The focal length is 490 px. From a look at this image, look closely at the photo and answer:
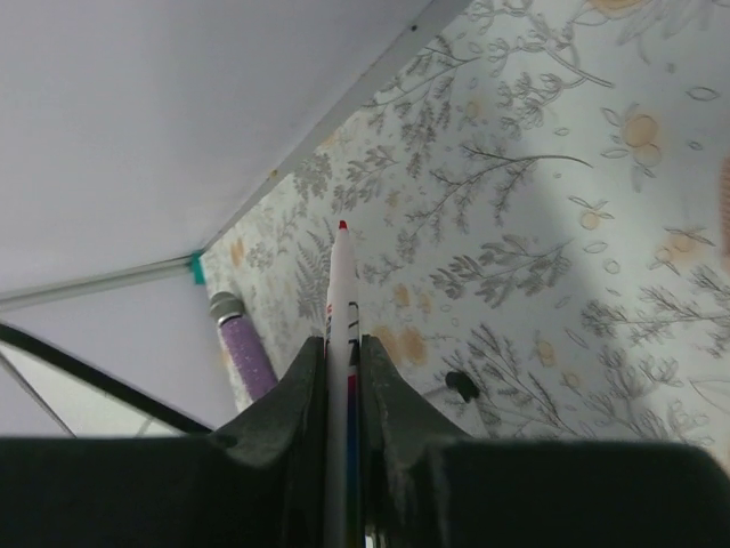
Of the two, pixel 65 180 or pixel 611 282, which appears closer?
pixel 611 282

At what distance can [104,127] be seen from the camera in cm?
32.3

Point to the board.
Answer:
[75,388]

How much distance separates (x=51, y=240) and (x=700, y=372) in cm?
63.0

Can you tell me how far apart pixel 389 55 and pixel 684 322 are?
22.9 centimetres

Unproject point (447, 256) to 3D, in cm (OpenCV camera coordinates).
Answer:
(5.1, -1.1, 31.0)

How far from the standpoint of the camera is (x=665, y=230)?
0.196 metres

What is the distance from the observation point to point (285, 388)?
9.6 cm

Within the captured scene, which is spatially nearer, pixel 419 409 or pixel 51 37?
pixel 419 409

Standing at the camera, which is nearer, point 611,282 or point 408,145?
point 611,282

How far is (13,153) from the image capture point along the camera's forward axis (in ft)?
1.062

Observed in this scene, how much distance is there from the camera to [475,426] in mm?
323

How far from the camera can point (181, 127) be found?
359 millimetres

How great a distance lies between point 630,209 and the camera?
8.11 inches

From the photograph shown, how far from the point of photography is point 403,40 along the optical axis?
0.305m

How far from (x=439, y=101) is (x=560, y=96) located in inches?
3.24

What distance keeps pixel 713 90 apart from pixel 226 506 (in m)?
0.207

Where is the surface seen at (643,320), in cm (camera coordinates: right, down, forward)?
(11.8, 2.0, 21.1)
